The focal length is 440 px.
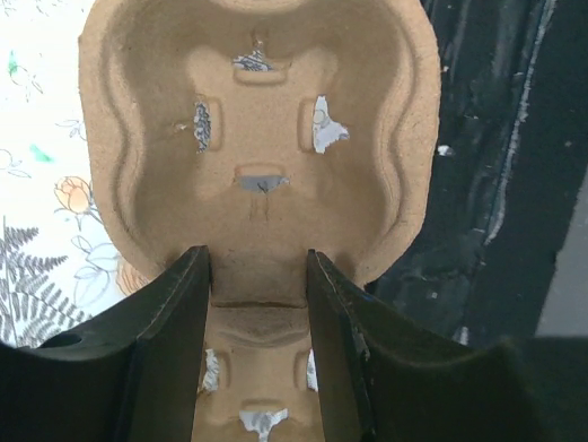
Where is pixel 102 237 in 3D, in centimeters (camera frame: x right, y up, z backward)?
(-9.6, -0.8, -21.5)

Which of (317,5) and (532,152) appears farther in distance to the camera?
(532,152)

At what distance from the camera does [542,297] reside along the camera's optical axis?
297 millimetres

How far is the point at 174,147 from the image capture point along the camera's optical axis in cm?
15.0

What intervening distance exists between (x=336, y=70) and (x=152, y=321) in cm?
10.8

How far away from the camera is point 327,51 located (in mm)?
149

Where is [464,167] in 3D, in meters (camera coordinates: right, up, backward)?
(0.096, 0.030, -0.256)

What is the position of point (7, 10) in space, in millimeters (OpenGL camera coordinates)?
(-122, 90, -176)

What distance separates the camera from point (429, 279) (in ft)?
0.90

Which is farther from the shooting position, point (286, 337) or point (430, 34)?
point (286, 337)

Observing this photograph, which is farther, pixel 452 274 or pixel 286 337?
pixel 452 274

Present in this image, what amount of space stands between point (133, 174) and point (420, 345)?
9.6 cm

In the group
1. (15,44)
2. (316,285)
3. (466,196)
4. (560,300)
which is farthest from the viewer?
(560,300)

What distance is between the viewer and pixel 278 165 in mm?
172

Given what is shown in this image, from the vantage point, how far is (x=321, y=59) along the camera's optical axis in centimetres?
15.3

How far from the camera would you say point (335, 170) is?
6.46 inches

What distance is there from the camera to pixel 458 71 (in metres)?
0.24

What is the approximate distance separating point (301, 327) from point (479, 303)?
6.73 inches

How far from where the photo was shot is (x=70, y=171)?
7.96 inches

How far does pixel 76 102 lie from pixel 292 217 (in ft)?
0.38

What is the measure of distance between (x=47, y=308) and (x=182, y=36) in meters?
0.16

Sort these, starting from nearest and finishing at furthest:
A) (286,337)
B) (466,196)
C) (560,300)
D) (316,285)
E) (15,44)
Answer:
(316,285), (286,337), (15,44), (466,196), (560,300)

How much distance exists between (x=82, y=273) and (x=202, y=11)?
15.0 cm
